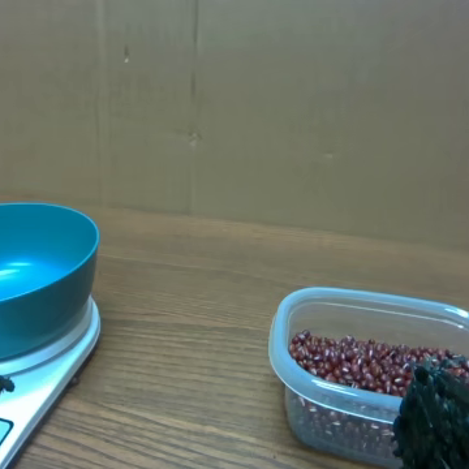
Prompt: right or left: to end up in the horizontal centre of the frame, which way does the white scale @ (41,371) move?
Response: right

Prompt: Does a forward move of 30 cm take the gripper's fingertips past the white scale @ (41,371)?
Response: yes

